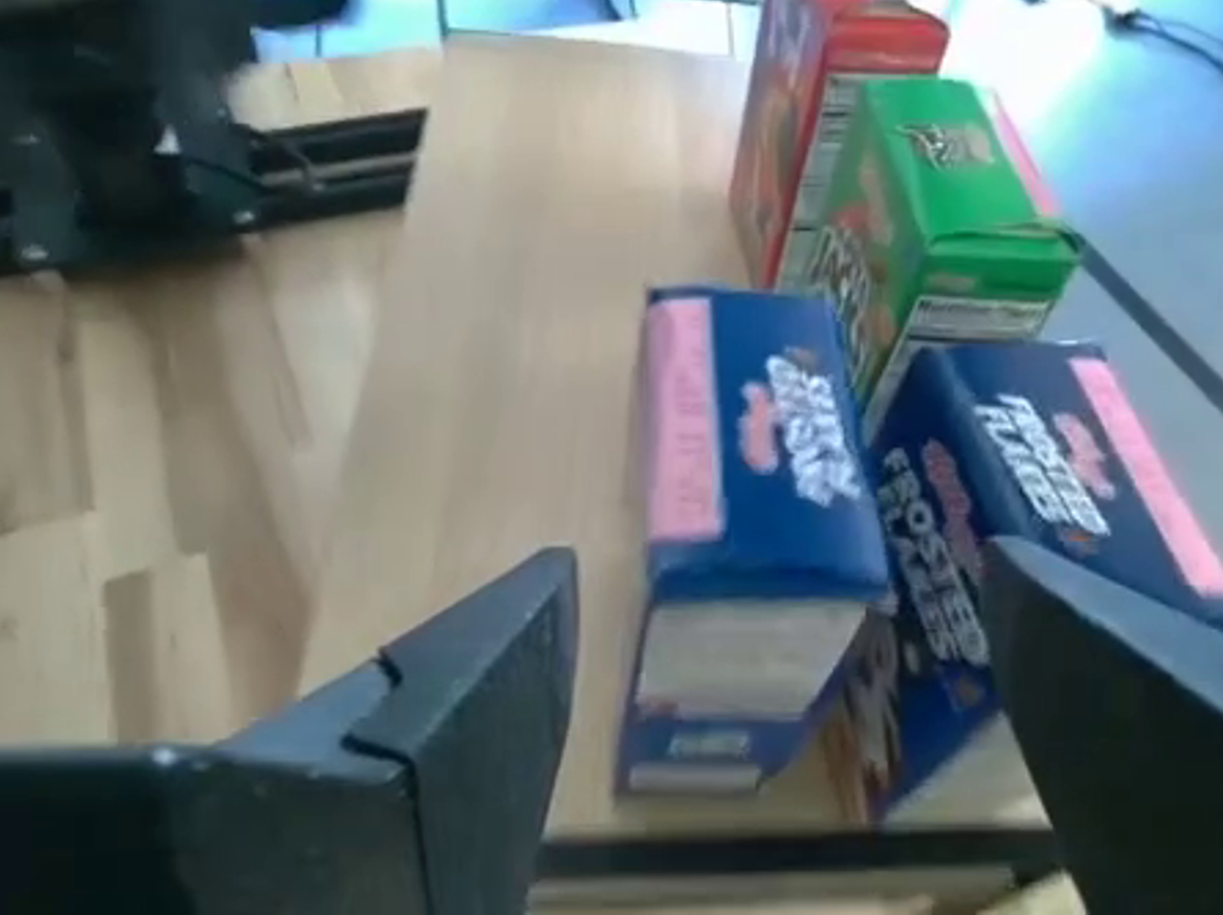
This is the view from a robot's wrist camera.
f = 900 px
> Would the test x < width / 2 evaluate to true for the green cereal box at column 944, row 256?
no
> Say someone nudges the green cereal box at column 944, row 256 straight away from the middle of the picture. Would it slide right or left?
right
